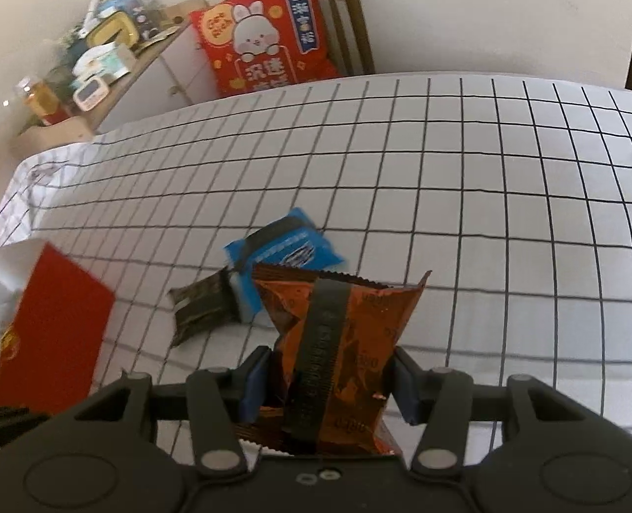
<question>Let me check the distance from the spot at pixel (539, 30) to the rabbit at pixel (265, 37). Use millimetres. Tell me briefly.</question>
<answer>I get 757mm.</answer>
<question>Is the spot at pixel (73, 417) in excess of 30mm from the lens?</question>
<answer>yes</answer>
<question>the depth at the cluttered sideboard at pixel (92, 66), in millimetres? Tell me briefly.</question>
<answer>I'd estimate 675mm.</answer>
